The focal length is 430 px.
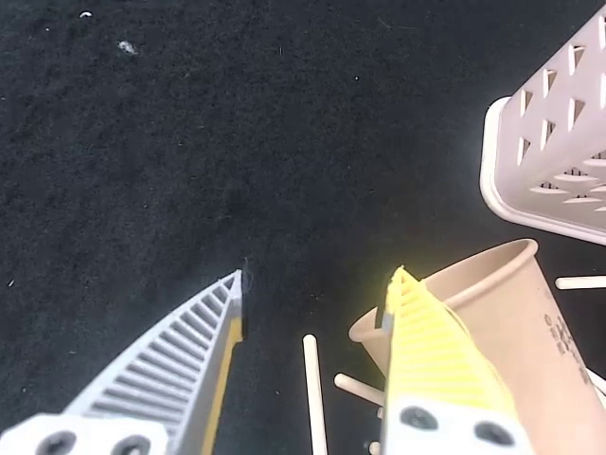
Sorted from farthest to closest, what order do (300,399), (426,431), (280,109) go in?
1. (280,109)
2. (300,399)
3. (426,431)

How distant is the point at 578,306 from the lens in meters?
0.212

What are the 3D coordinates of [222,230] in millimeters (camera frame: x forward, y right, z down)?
(202, -33, 4)

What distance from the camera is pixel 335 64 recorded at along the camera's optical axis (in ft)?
0.789

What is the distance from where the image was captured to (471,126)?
0.783 ft

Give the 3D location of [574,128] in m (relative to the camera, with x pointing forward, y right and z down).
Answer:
(0.172, 0.112, -0.037)

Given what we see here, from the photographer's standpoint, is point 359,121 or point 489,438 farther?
point 359,121

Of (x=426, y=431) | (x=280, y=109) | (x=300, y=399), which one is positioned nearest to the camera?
(x=426, y=431)

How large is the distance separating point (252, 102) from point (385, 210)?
0.089 m

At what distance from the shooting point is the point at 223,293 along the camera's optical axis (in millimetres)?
123

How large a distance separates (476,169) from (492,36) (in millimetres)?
91

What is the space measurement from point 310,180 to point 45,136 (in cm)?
12.8

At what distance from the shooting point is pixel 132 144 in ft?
0.690

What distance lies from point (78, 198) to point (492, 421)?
18.8 cm

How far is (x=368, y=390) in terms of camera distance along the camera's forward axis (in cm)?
18.7

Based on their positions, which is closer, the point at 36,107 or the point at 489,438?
the point at 489,438

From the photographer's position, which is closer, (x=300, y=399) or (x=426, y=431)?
(x=426, y=431)

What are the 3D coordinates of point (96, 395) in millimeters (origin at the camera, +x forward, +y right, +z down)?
(83, -38, 33)

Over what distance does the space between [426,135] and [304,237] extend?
9.1 centimetres

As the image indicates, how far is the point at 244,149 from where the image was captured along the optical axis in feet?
0.712

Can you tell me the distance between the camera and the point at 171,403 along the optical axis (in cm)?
8.3

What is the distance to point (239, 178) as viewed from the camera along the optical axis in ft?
0.693

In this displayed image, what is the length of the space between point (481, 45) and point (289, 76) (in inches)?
4.69
